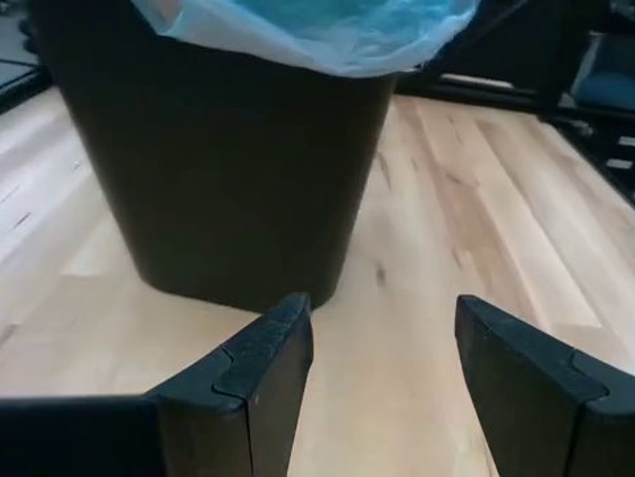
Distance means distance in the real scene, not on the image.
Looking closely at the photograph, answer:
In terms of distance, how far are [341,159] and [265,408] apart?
6.55 inches

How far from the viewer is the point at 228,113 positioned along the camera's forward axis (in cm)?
20.1

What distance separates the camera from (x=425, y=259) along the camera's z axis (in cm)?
34.2

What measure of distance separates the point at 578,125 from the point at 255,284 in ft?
2.720

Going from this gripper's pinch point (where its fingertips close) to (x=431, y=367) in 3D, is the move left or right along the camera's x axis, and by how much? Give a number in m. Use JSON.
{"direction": "right", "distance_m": 0.052}

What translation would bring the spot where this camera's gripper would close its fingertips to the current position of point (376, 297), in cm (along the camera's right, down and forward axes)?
(2.4, 2.2, 19.4)

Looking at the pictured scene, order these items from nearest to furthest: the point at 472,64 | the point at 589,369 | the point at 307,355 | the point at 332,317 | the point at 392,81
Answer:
the point at 589,369 → the point at 307,355 → the point at 392,81 → the point at 332,317 → the point at 472,64

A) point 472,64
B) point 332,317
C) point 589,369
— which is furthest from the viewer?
point 472,64

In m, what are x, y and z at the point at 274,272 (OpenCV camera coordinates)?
(-0.026, 0.021, 0.264)

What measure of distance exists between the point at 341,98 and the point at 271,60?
41 millimetres

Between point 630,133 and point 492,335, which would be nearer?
point 492,335

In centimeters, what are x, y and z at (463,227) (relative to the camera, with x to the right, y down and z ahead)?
(13.4, -1.0, 38.4)

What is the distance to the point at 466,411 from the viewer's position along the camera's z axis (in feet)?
0.776

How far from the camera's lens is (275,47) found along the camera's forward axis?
0.159 metres

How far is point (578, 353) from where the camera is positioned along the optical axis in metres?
0.070

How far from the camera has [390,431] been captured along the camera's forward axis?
22.4cm

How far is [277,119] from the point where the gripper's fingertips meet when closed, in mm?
124

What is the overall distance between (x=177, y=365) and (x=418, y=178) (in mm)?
305

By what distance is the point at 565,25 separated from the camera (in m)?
0.716

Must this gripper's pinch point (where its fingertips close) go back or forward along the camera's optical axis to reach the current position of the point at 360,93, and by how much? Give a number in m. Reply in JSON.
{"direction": "forward", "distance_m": 0.084}

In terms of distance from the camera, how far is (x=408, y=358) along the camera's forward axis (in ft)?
0.863

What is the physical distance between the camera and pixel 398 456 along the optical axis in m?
0.213

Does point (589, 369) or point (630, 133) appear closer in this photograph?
point (589, 369)

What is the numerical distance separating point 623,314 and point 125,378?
34.9cm

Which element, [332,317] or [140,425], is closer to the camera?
[140,425]

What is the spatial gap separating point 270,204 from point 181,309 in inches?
3.83

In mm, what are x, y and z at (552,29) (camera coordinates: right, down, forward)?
(413, -367, 723)
